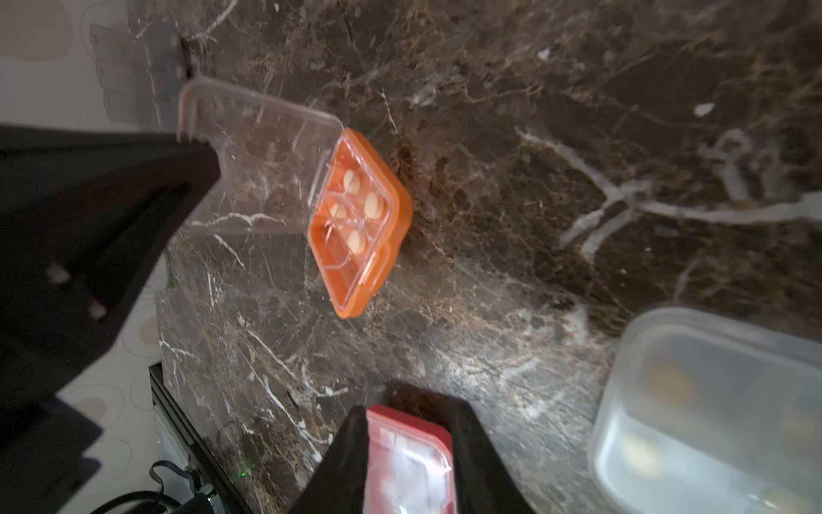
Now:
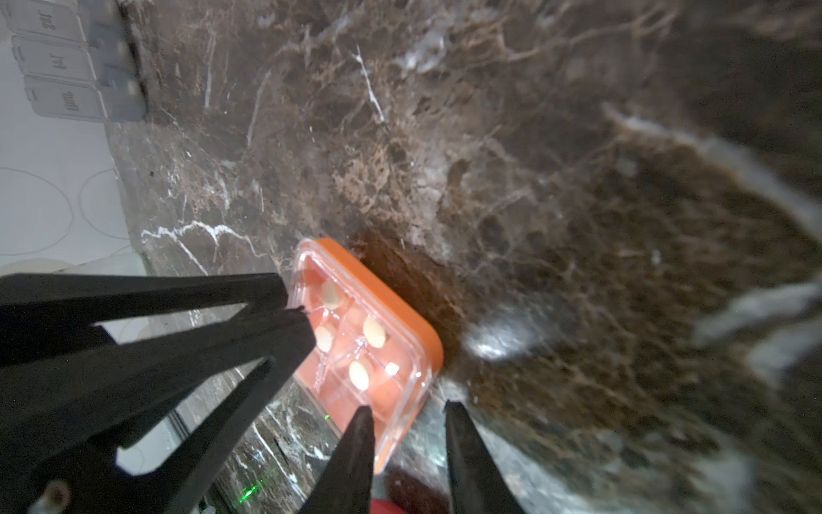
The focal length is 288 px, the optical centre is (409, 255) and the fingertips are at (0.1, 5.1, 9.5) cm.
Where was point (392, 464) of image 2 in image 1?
[391, 378]
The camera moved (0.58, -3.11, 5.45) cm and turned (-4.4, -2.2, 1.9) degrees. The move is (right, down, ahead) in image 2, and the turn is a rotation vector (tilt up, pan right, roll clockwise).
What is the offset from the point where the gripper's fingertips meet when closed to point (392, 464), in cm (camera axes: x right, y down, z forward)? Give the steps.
Match in image 1: (391, 378)
Lens distortion: small
Corrected for the turn = (391, 378) rotated by (4.4, 2.2, -1.9) degrees = (406, 353)
Parallax in y = 353 - 464 = -111 px
Pixels from centre = 353 - 255 = 98 px
Depth = (focal length × move down - pixels from centre × move ahead) / parallax = (288 × (-3.11) - 98 × 5.45) / (-111) = (-895.68 - 534.1) / (-111) = -1429.78 / (-111) = 12.9 cm
Right of the camera ≈ -0.8 cm
Down from the camera ≈ 8.8 cm
Offset = (right, down, depth) - fingertips = (-0.8, 8.8, 12.9) - (0.1, 5.1, 9.5) = (-0.9, 3.7, 3.4) cm
Would the fingertips close on that exact spot? no
